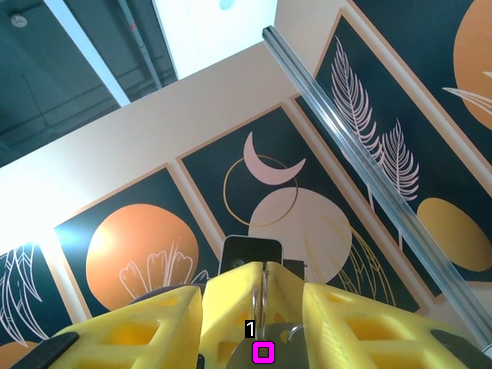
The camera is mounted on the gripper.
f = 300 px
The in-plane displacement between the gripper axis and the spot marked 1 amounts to 0 cm right and 2 cm down.
